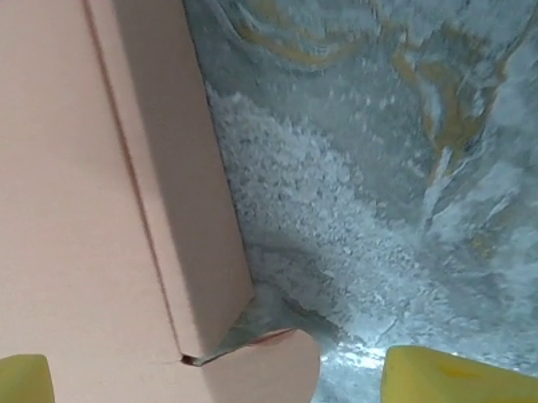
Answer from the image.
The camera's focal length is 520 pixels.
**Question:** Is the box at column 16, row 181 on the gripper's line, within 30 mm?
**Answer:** nope

